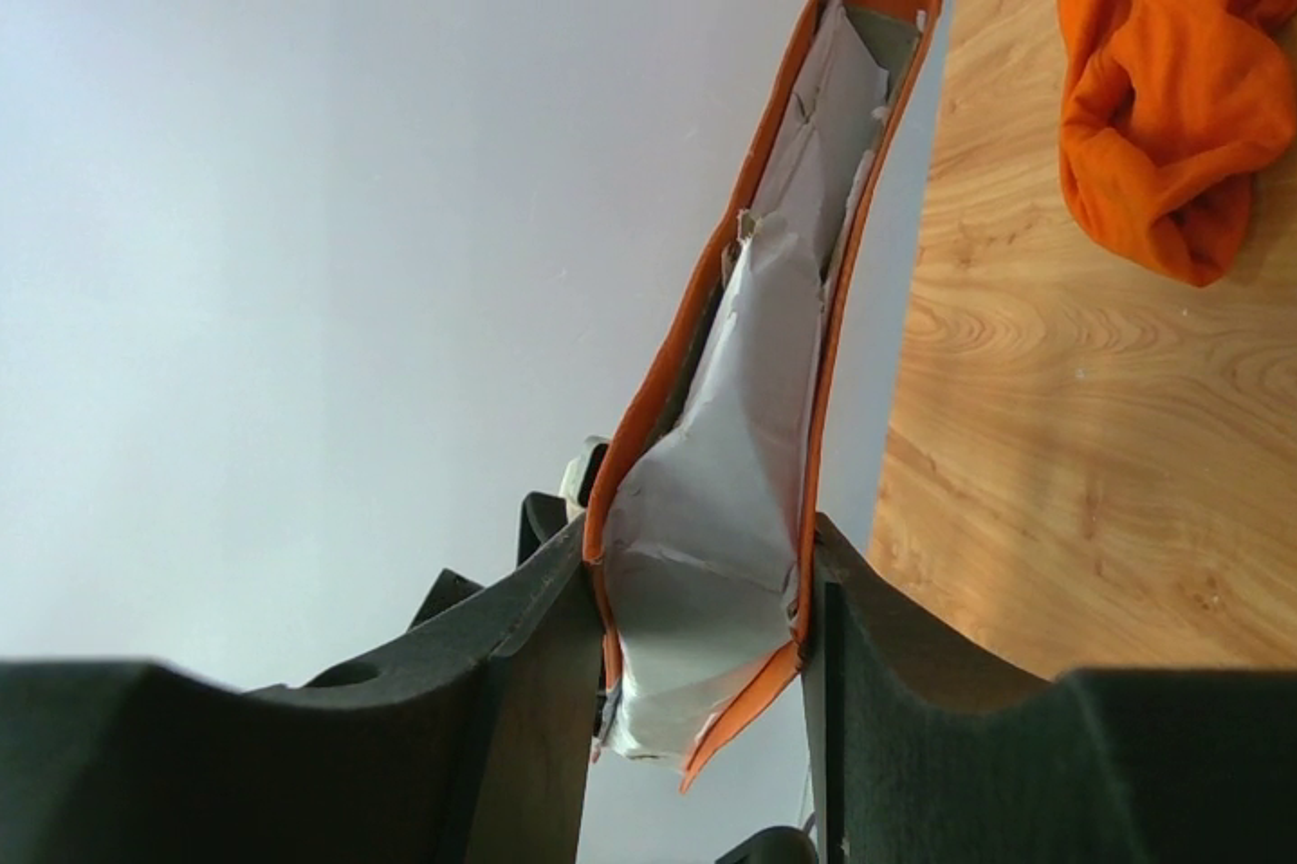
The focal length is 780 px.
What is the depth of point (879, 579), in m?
0.106
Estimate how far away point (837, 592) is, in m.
0.102
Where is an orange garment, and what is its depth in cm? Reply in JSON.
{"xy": [1180, 82], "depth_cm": 34.0}
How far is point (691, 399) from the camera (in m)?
0.121
